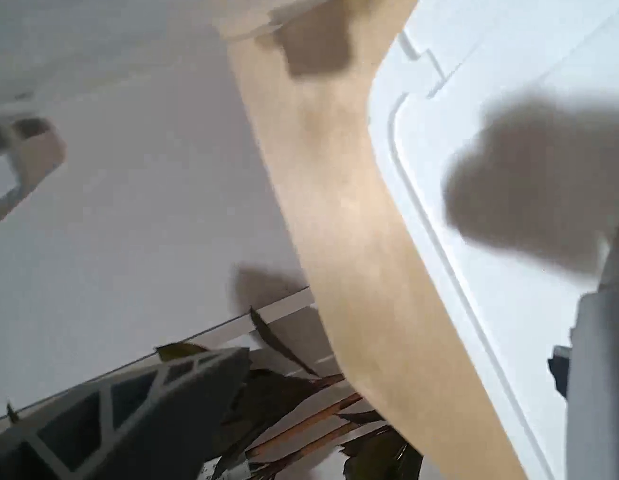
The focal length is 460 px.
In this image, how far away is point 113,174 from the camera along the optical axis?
128.9 cm

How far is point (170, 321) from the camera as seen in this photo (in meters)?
1.347

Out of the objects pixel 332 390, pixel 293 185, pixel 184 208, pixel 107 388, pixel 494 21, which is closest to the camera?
pixel 107 388

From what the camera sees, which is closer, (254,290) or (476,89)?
(476,89)

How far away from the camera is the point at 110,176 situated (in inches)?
50.65

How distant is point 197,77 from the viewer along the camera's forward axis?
132.0cm

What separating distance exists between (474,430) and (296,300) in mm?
1119

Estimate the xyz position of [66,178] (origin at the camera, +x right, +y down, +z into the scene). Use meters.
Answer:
(-0.641, -0.158, 1.261)

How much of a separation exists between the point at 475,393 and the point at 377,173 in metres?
0.121

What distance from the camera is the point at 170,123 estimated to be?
1.314m

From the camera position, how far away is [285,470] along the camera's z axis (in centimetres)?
125.3

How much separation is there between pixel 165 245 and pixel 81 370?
40.3 cm

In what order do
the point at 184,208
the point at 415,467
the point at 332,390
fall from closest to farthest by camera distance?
1. the point at 415,467
2. the point at 332,390
3. the point at 184,208

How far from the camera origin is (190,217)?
1.343 m

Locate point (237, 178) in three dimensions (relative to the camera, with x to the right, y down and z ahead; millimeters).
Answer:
(-212, -175, 1366)

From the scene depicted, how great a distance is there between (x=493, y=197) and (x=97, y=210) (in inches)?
51.35

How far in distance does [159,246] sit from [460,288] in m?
1.239

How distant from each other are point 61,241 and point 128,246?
17.1 cm

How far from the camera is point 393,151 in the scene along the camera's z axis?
0.190m

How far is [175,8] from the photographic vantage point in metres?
0.127

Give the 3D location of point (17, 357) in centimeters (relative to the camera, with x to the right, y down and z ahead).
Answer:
(-78.3, 31.0, 125.5)

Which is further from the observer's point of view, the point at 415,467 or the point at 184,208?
the point at 184,208

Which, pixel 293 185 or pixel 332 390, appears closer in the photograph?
pixel 293 185
